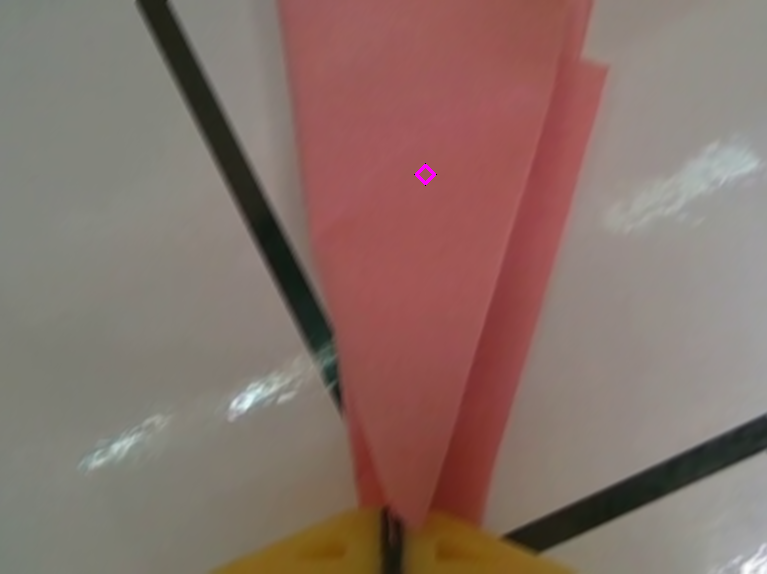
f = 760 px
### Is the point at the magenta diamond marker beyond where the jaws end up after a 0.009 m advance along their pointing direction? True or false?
true

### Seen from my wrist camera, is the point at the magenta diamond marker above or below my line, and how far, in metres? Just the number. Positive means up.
0.041

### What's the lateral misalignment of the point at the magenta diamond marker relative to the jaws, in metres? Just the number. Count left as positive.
-0.004

